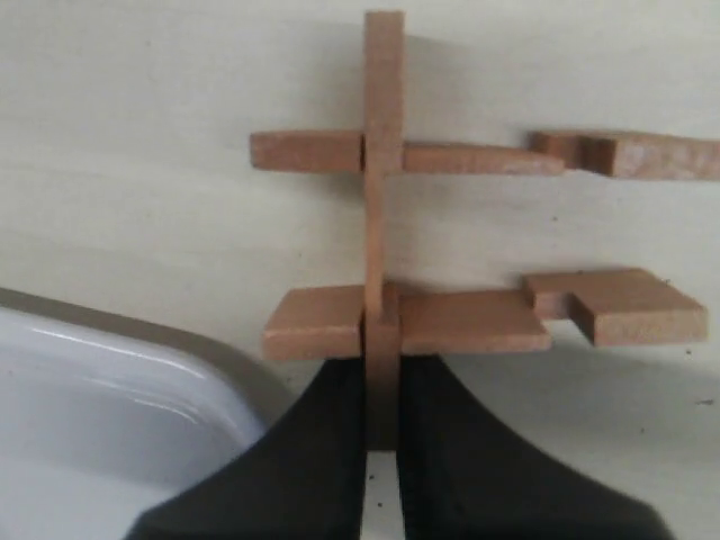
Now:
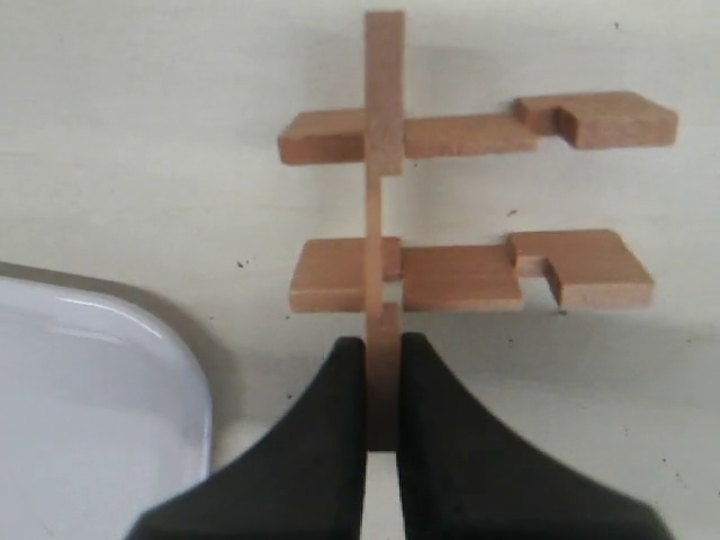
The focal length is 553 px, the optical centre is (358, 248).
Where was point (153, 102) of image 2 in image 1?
[250, 126]
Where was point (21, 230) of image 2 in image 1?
[73, 262]
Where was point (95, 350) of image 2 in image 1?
[146, 408]
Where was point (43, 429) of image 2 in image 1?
[72, 494]
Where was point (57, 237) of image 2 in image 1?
[116, 274]
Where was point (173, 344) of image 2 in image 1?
[248, 412]
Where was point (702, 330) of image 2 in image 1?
out of view
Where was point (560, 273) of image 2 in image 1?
moved
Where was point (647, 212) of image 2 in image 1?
out of view
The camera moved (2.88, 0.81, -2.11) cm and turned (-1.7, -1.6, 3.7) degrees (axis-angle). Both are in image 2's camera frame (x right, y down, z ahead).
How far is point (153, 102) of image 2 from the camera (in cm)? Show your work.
In image 1: (250, 126)
Lens distortion: small
Without the rotation = (250, 126) rotated by (1.7, 1.6, -3.7) degrees = (257, 116)
Parallax in x = 257 - 153 = 104 px
Pixels from centre = 257 - 358 = -101 px
Depth = (focal length * move right - pixels from centre * move ahead) / parallax = (553 * 2.88 - (-101) * (-2.11)) / 104 = (1592.64 - 213.11) / 104 = 1379.53 / 104 = 13.3 cm
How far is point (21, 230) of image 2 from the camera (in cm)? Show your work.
In image 1: (73, 262)
Lens distortion: small
Without the rotation = (73, 262) rotated by (1.7, 1.6, -3.7) degrees = (93, 263)
Parallax in x = 93 - 21 = 72 px
Pixels from centre = 93 - 358 = -265 px
Depth = (focal length * move right - pixels from centre * move ahead) / parallax = (553 * 2.88 - (-265) * (-2.11)) / 72 = (1592.64 - 559.15) / 72 = 1033.49 / 72 = 14.4 cm
